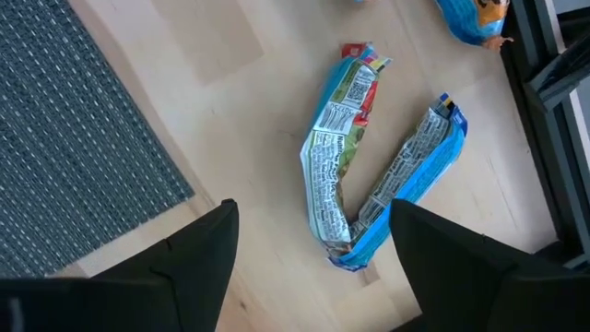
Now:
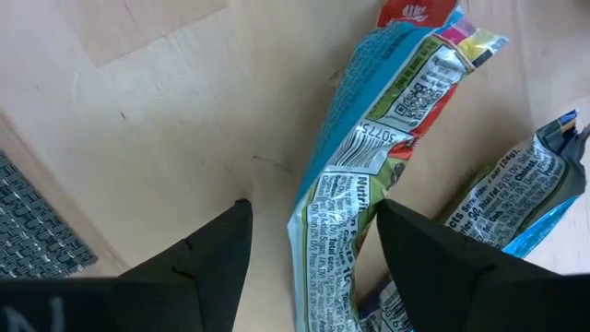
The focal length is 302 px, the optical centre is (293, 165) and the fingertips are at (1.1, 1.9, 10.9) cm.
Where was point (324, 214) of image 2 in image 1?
[319, 153]
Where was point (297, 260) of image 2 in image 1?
[306, 175]
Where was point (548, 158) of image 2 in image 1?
[438, 119]
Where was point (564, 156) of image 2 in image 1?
[450, 118]
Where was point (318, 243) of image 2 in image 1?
[316, 167]
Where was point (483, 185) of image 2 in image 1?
[411, 140]
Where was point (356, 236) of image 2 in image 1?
[338, 168]
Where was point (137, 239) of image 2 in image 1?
[217, 181]
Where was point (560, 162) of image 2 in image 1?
[445, 121]
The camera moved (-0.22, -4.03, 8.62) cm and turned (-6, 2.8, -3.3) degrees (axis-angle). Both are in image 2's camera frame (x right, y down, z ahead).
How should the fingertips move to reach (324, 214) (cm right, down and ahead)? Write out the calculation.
In image 1: (319, 153)
Lens distortion: small
Without the rotation = (319, 153) rotated by (6, -2.8, 3.3) degrees = (306, 122)
Parallax in y = 122 - 214 = -92 px
Pixels from centre = 122 - 165 = -43 px
Depth = (focal length * move down - pixels from centre * move ahead) / parallax = (302 * (-4.03) - (-43) * 8.62) / (-92) = (-1217.06 - (-370.66)) / (-92) = -846.4 / (-92) = 9.2 cm
Right of the camera = (x - centre x) * depth / focal length = (324 - 293) * 9.2 / 302 = 0.9 cm
Down from the camera = (y - centre y) * depth / focal length = (214 - 165) * 9.2 / 302 = 1.5 cm
From the fingertips = (right, down, depth) - fingertips = (0.9, 1.5, 9.2) - (1.1, 1.9, 10.9) = (-0.2, -0.4, -1.7) cm
Between the fingers? yes
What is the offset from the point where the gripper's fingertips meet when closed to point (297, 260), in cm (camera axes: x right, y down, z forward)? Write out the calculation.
In image 1: (306, 175)
Lens distortion: small
Without the rotation = (306, 175) rotated by (6, -2.8, 3.3) degrees = (292, 144)
Parallax in y = 144 - 260 = -116 px
Pixels from centre = 144 - 165 = -21 px
Depth = (focal length * move down - pixels from centre * move ahead) / parallax = (302 * (-4.03) - (-21) * 8.62) / (-116) = (-1217.06 - (-181.02)) / (-116) = -1036.04 / (-116) = 8.9 cm
Right of the camera = (x - centre x) * depth / focal length = (297 - 293) * 8.9 / 302 = 0.1 cm
Down from the camera = (y - centre y) * depth / focal length = (260 - 165) * 8.9 / 302 = 2.8 cm
From the fingertips = (right, down, depth) - fingertips = (0.1, 2.8, 8.9) - (1.1, 1.9, 10.9) = (-1.0, 0.9, -2.0) cm
Between the fingers? yes
